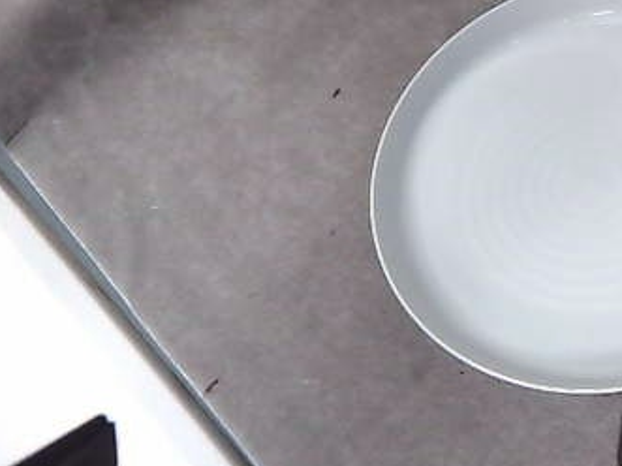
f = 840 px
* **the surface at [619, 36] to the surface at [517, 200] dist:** 9cm
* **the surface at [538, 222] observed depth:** 36cm
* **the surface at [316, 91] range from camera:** 44cm
